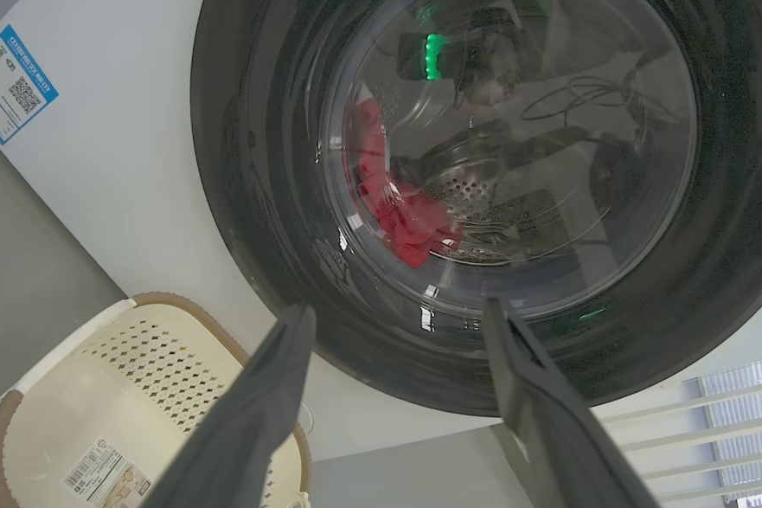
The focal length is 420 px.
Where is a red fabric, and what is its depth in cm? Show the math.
Position in the image: (413, 216)
Edge pixels: (355, 134), (433, 250)
Apparent size = sqrt((433 - 355)^2 + (250 - 134)^2) = 140 px
Physical size: about 13.6 cm
Distance from the camera = focal length * physical size / apparent size = 420 * 13.6 / 140 = 40.8 cm
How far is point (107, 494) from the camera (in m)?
0.397
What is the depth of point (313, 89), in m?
0.318
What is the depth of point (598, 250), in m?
0.380
